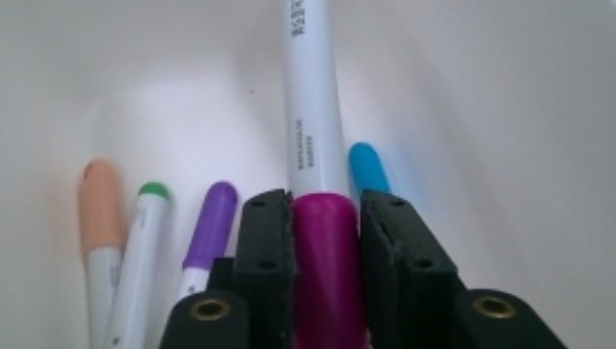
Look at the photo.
Range to the peach-capped marker at pixel column 101, row 201? Answer in a sentence.
=> The camera is 21.5 cm from the peach-capped marker at pixel column 101, row 201.
nearer the camera? the spot at pixel column 583, row 5 or the spot at pixel column 494, row 254
Tell me briefly.
=> the spot at pixel column 583, row 5
Between the spot at pixel column 454, row 16 and the peach-capped marker at pixel column 101, row 201, how far is it? Tell me briefly.
=> Just about 17.0 cm.
Tell me how far into the scene the spot at pixel column 181, row 290 sits, measured from the camera. Tell me briefly.
=> Close to 20.8 cm.
